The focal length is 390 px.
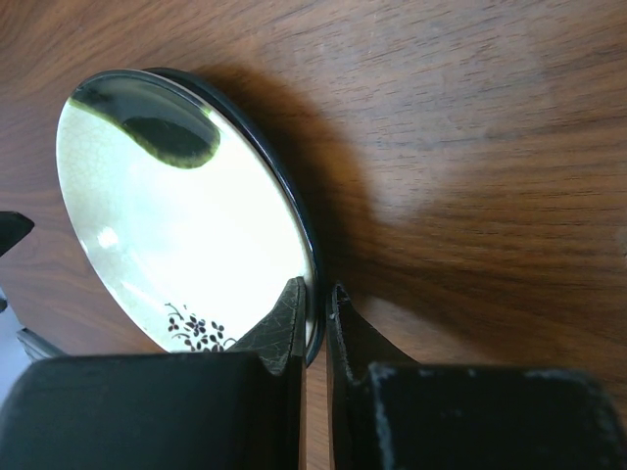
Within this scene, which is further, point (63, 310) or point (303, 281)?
point (63, 310)

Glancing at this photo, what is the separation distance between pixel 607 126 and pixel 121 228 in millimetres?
216

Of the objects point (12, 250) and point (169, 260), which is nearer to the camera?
point (169, 260)

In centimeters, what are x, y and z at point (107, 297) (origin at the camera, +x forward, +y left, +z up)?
(33.8, 18.9, -5.0)

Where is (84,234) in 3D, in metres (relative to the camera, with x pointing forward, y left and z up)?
(0.213, 0.132, 0.004)

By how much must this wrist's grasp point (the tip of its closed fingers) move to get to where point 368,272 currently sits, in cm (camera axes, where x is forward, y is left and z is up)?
(-0.1, -2.0, 0.6)

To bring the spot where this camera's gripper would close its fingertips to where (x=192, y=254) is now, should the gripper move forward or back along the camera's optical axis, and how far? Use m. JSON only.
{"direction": "forward", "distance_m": 0.047}

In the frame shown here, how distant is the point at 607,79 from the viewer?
85 mm

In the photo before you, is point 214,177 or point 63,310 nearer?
point 214,177

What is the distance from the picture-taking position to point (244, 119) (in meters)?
0.13

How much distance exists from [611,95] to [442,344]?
0.09 metres

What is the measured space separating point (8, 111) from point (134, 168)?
0.701ft

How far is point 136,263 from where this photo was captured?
0.721 feet

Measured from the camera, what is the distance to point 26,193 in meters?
0.36

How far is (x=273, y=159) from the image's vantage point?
124 mm

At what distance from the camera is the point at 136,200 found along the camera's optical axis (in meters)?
0.20

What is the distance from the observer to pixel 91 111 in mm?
162

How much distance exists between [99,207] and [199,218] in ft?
0.21

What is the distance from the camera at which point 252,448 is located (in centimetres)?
4.1

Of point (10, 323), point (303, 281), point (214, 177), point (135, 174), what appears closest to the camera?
point (303, 281)

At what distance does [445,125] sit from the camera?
0.360 feet

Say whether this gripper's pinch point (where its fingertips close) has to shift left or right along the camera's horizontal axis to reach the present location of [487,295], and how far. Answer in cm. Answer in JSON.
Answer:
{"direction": "right", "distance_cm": 5.4}

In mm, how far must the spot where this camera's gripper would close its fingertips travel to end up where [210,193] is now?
63

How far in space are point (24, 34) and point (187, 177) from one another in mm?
176

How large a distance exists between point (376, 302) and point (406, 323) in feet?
0.04

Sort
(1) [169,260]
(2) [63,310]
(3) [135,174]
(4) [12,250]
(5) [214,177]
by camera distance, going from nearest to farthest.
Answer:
1. (5) [214,177]
2. (3) [135,174]
3. (1) [169,260]
4. (2) [63,310]
5. (4) [12,250]

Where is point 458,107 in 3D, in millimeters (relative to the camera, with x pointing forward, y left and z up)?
(106, -38, 37)
